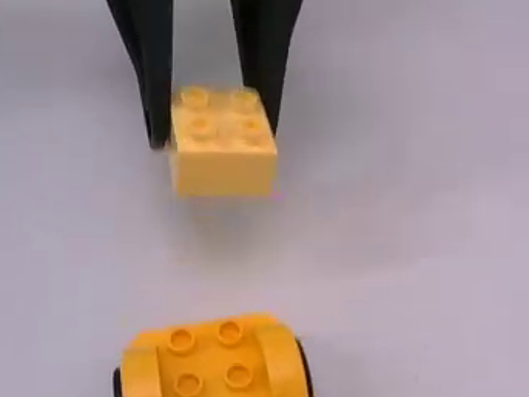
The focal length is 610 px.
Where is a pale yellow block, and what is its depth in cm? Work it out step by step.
Location: (225, 176)
Edges: (173, 141), (275, 141)
Size in the image = 275 − 173 = 102 px
True size ≈ 3.2 cm
Distance from the camera = focal length × true size ÷ size in the image = 610 × 3.2 ÷ 102 = 19.1 cm
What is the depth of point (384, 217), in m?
0.26
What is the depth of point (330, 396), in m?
0.21
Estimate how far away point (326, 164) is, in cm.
27.9
